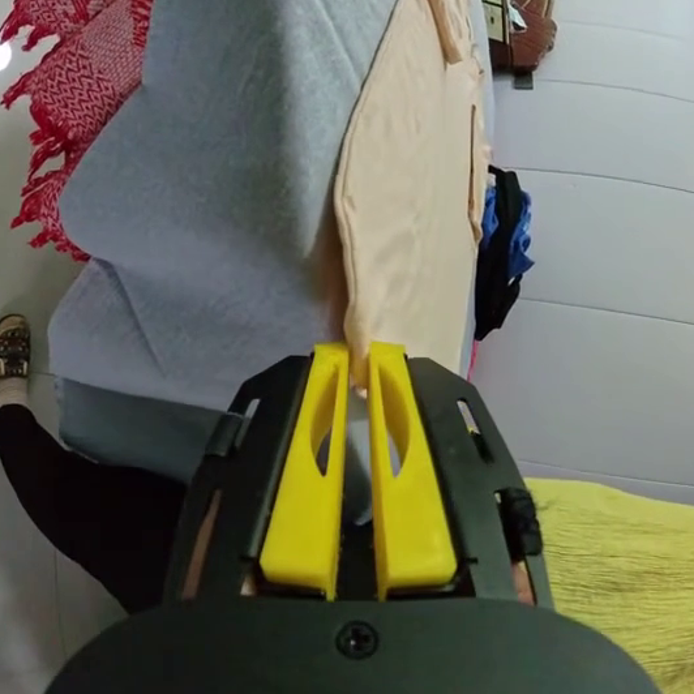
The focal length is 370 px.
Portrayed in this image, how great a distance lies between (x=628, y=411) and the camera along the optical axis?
48.99 inches

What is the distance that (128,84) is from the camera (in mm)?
231

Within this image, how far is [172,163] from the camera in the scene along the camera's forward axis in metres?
0.223

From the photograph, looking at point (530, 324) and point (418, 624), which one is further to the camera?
point (530, 324)

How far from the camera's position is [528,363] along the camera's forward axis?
1.453m

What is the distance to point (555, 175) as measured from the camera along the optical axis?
4.964 feet

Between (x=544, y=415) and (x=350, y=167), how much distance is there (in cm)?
147.2

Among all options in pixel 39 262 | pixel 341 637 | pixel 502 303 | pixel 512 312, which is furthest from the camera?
pixel 512 312

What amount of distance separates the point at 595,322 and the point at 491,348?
481mm

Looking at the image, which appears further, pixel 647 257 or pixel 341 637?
pixel 647 257

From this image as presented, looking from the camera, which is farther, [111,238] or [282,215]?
[111,238]

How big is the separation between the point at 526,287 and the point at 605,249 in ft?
1.398

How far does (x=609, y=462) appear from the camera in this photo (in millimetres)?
1242

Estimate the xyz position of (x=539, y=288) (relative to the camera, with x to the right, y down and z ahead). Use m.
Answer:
(0.846, -0.259, 1.476)

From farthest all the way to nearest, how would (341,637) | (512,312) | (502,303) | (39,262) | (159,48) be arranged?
1. (512,312)
2. (502,303)
3. (39,262)
4. (159,48)
5. (341,637)

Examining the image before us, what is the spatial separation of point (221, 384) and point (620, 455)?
1.592m

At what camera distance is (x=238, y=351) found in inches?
12.32

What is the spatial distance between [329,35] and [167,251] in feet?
0.659

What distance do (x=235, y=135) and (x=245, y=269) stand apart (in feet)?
0.303

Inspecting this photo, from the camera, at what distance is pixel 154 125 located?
21.6 cm

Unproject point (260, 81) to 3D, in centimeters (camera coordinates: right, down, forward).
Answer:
(-5.2, -15.7, 18.2)

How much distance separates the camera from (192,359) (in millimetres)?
340

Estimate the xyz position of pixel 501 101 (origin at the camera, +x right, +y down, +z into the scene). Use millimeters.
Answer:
(857, -1384, 1683)
